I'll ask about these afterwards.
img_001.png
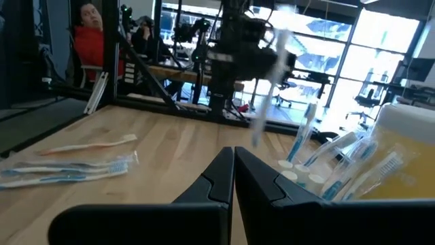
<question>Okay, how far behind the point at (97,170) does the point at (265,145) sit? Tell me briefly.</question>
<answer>The point at (265,145) is 24.6 cm farther back.</answer>
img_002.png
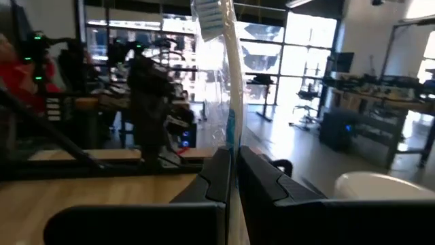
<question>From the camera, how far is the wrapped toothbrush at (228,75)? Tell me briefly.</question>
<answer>Approximately 11.4 cm.</answer>
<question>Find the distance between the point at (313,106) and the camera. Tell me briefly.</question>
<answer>Somewhere near 434.6 cm.</answer>
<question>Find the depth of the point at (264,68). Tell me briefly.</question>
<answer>That's 462.4 cm.</answer>
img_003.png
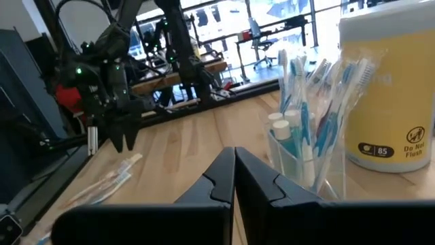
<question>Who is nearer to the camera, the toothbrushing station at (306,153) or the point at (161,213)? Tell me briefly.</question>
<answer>The point at (161,213) is closer.</answer>
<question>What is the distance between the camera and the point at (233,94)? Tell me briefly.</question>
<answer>Around 76.8 cm.</answer>
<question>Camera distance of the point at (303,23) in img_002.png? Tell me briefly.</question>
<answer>Roughly 436.3 cm from the viewpoint.</answer>
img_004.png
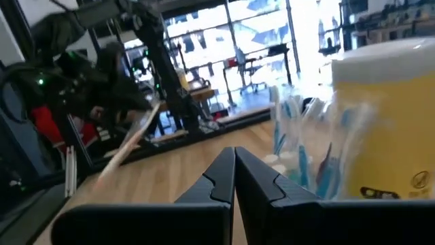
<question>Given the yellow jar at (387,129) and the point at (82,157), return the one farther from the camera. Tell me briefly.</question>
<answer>The point at (82,157) is more distant.</answer>
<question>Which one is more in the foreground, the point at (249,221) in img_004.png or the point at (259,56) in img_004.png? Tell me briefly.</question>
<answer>The nearer one is the point at (249,221) in img_004.png.</answer>
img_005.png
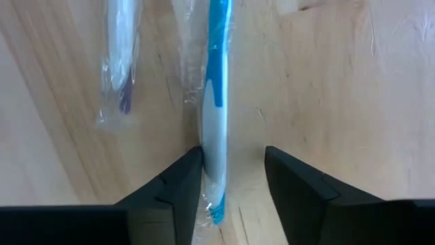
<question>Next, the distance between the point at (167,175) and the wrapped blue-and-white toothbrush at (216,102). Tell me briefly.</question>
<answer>~3.5 cm</answer>
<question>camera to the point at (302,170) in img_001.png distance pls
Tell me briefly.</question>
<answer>The camera is 31.8 cm from the point at (302,170) in img_001.png.</answer>
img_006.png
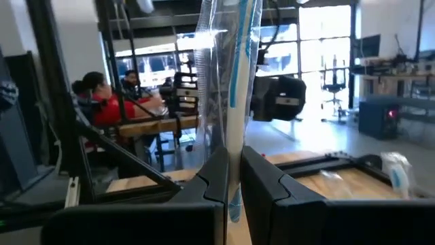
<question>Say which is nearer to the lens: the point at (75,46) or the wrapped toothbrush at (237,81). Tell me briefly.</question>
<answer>Should be the wrapped toothbrush at (237,81).</answer>
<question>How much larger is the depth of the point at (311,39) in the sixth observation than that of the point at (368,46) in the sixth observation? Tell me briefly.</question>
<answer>by 72.4 cm</answer>
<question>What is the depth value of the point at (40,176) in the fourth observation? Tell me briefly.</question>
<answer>Roughly 72.0 cm.</answer>
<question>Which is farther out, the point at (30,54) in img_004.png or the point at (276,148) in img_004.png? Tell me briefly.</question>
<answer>Probably the point at (30,54) in img_004.png.</answer>
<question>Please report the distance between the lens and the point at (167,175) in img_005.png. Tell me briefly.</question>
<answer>Close to 7.3 cm.</answer>
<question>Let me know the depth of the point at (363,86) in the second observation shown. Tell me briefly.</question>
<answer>Roughly 341.3 cm from the viewpoint.</answer>
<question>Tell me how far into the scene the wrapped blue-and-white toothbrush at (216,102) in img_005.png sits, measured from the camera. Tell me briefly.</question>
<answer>About 9.0 cm from the camera.</answer>
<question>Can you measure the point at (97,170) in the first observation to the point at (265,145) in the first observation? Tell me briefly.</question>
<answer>approx 43.0 cm</answer>
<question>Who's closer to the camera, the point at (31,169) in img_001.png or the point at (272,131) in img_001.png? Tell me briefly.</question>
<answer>Looks like the point at (31,169) in img_001.png.</answer>
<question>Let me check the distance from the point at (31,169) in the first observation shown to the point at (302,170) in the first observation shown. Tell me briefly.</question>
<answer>Estimated: 43.1 cm.</answer>
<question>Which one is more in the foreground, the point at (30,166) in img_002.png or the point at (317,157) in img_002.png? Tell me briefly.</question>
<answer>Pretty sure it's the point at (30,166) in img_002.png.</answer>
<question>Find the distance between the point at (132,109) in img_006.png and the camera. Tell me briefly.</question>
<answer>Roughly 167.8 cm from the viewpoint.</answer>
